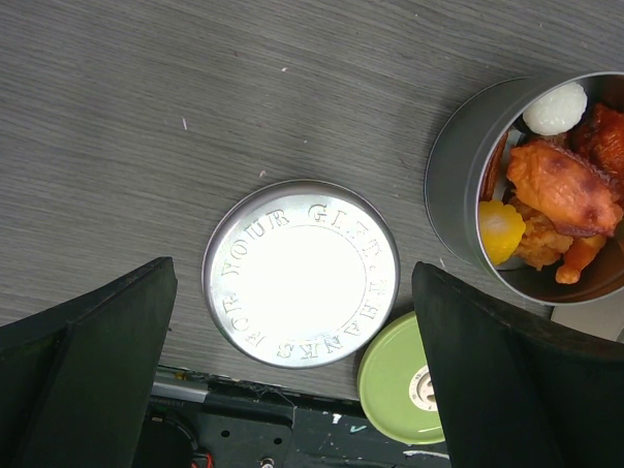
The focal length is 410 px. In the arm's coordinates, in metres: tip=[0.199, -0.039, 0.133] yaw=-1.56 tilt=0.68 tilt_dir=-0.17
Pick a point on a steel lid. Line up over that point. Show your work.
Steel lid: pixel (302, 266)
Going straight down, the gripper lands at: (270, 213)
Offset right in the image ~ 0.021 m
Offset up in the image ~ -0.035 m
Image right, in the arm's axes = (cos(yaw), sin(yaw)) = (cos(-1.56), sin(-1.56)) = (0.011, -1.000)
Image up, in the arm's axes = (-sin(yaw), cos(yaw)) = (1.000, 0.011)
Move = offset right * image right + offset up * image up = 0.021 * (0.011, -1.000) + (-0.035) * (1.000, 0.011) = (-0.035, -0.021) m
Target = tip + move = (0.199, -0.039) + (-0.035, -0.021) = (0.164, -0.060) m
Distance to move = sqrt((-0.035)**2 + (-0.021)**2) = 0.041 m
Lined up to begin with (within 0.02 m)? 0.041 >= 0.02, so no
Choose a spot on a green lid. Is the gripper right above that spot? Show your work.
Green lid: pixel (396, 391)
Going straight down, the gripper lands at: (270, 213)
Offset right in the image ~ 0.094 m
Offset up in the image ~ -0.138 m
Image right, in the arm's axes = (cos(yaw), sin(yaw)) = (cos(-1.56), sin(-1.56)) = (0.011, -1.000)
Image up, in the arm's axes = (-sin(yaw), cos(yaw)) = (1.000, 0.011)
Move = offset right * image right + offset up * image up = 0.094 * (0.011, -1.000) + (-0.138) * (1.000, 0.011) = (-0.137, -0.096) m
Target = tip + move = (0.199, -0.039) + (-0.137, -0.096) = (0.062, -0.135) m
Distance to move = sqrt((-0.137)**2 + (-0.096)**2) = 0.167 m
Lined up (within 0.02 m)? 0.167 >= 0.02, so no
